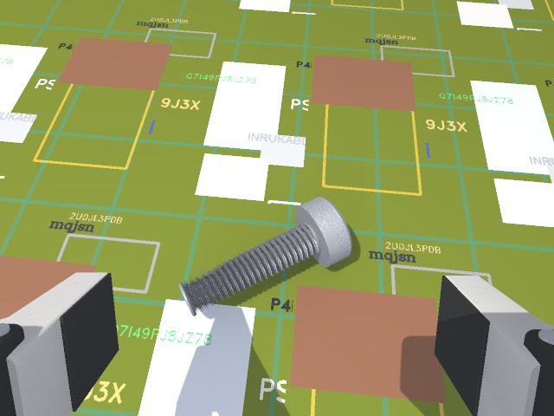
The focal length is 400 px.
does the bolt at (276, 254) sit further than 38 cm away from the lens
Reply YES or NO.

NO

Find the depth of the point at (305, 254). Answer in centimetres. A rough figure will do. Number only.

18

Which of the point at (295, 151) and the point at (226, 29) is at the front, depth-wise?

point at (295, 151)

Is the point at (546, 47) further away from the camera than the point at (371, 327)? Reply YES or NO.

YES

